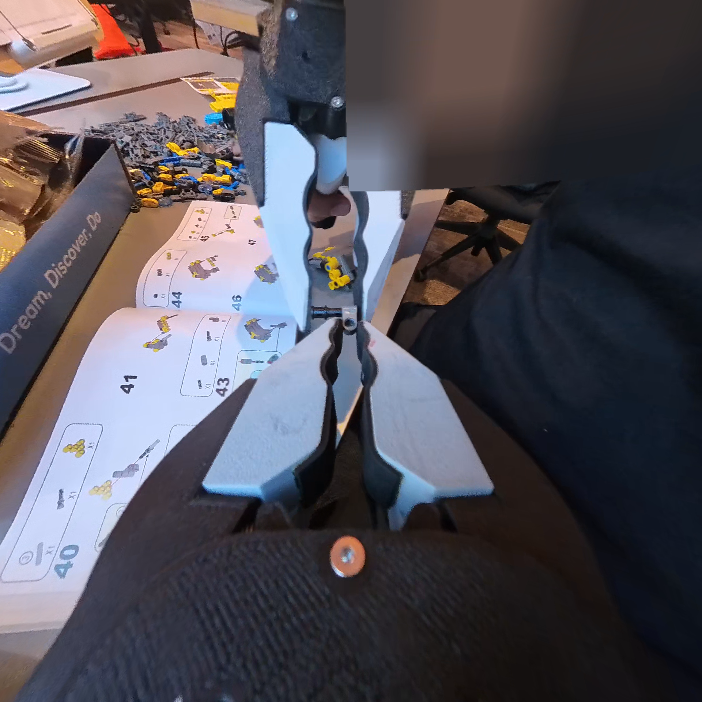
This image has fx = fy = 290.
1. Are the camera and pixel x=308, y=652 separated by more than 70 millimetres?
No.
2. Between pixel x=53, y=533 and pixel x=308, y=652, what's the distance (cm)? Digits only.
17.6
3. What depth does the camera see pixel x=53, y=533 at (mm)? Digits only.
141
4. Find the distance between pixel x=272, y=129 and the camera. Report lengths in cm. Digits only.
14.3
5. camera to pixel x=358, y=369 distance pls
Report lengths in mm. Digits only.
230
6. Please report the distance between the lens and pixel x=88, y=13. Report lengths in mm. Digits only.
474
